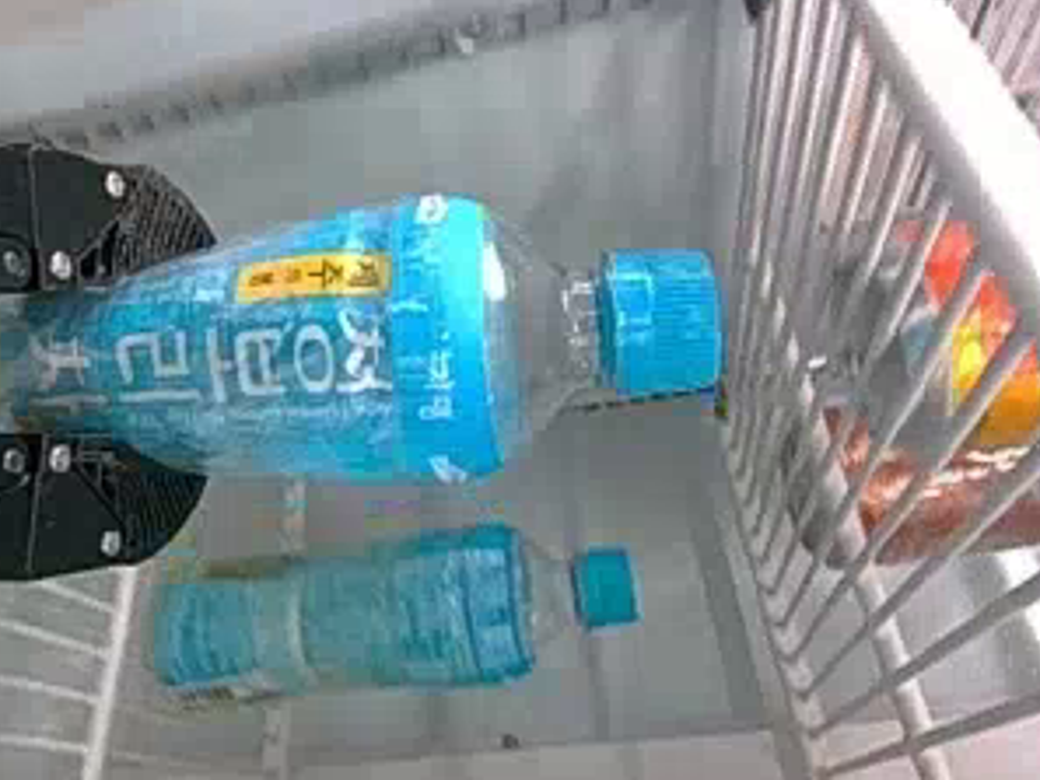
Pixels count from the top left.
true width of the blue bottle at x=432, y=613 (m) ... 0.054
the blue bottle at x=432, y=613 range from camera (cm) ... 29.4
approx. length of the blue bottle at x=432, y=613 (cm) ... 19.7
